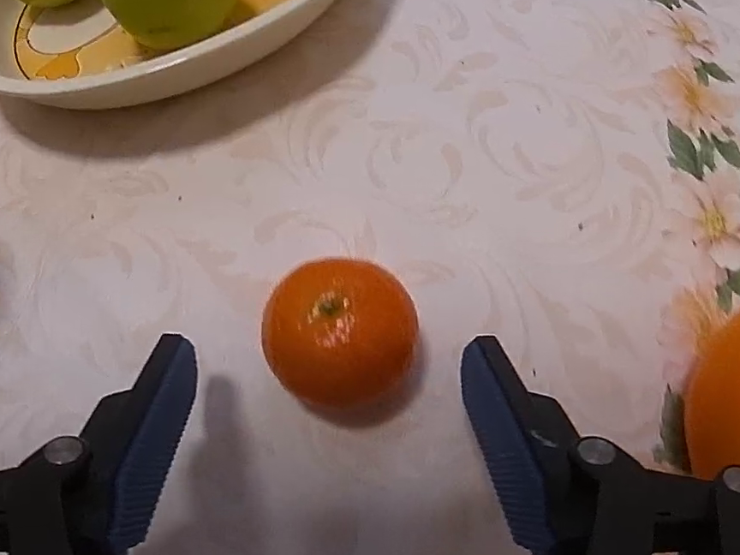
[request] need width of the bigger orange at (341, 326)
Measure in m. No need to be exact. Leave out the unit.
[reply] 0.04
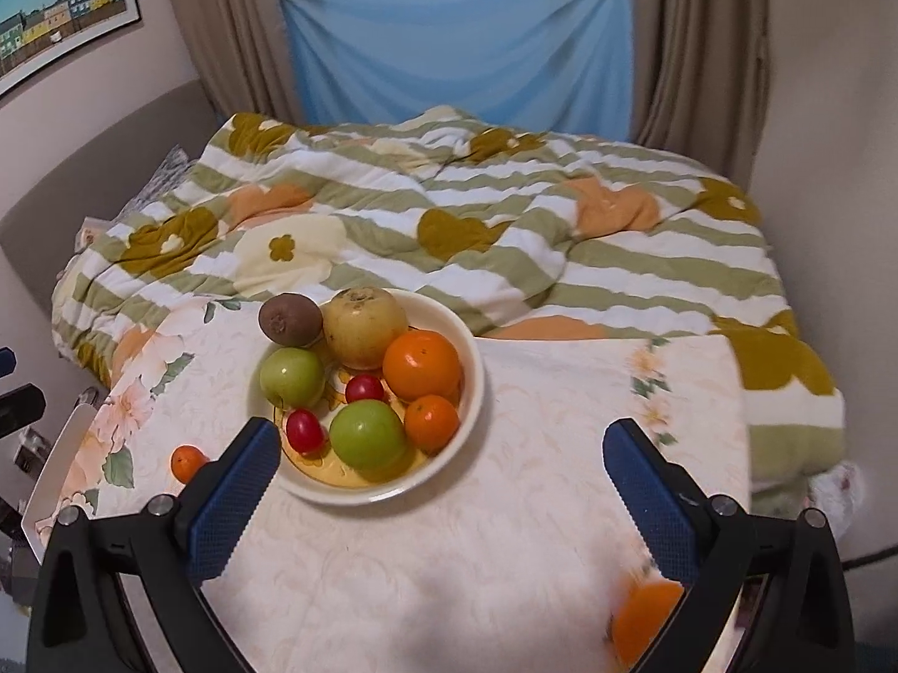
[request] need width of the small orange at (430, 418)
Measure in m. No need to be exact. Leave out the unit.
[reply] 0.04
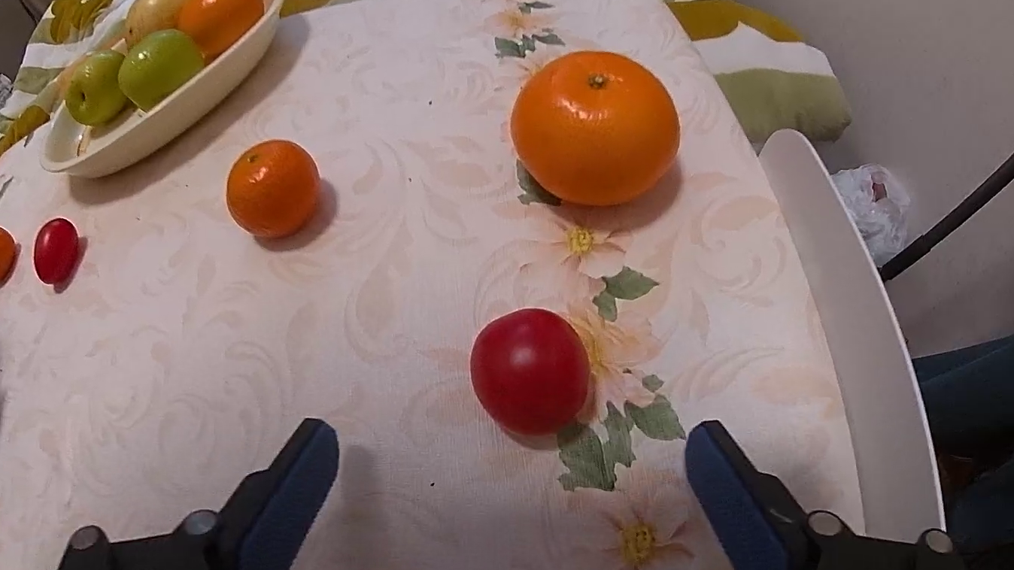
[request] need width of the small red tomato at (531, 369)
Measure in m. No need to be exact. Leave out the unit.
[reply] 0.03
